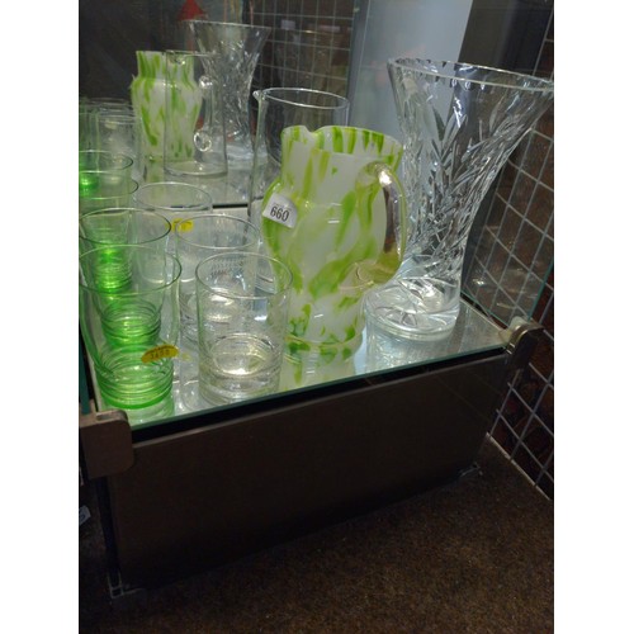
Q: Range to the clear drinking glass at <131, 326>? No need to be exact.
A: 24 inches
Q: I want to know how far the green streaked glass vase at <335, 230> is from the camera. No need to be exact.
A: 23 inches
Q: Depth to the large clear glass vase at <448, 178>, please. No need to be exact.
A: 26 inches
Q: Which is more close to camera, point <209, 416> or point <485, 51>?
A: point <209, 416>
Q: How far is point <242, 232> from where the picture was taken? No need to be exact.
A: 28 inches
